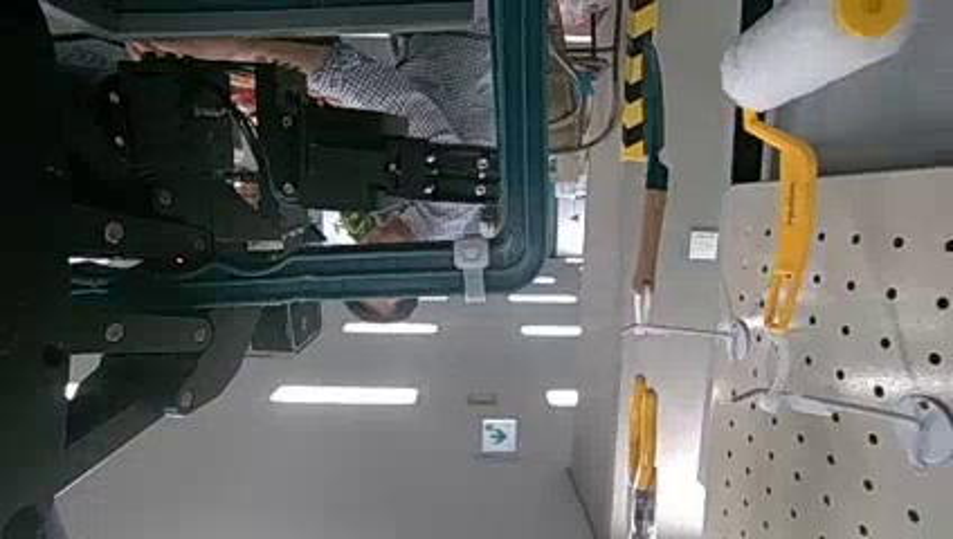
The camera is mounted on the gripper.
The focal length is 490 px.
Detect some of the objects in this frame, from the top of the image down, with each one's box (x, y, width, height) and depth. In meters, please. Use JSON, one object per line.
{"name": "white paint roller", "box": [721, 0, 194, 112], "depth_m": 0.199}
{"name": "wooden handled tool", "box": [632, 40, 38, 283], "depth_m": 0.406}
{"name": "yellow handled tool", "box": [744, 110, 74, 225], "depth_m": 0.232}
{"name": "white pegboard", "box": [706, 168, 247, 371], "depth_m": 0.284}
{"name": "metal pegboard hook", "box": [620, 317, 131, 45], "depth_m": 0.427}
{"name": "ceiling light", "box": [519, 326, 63, 11], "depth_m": 4.279}
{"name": "yellow handled tool", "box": [629, 375, 30, 164], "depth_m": 0.417}
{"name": "ceiling light", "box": [270, 386, 148, 20], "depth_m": 3.682}
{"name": "ceiling light", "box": [544, 389, 36, 20], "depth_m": 3.639}
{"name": "metal pegboard hook", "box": [733, 389, 220, 80], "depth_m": 0.252}

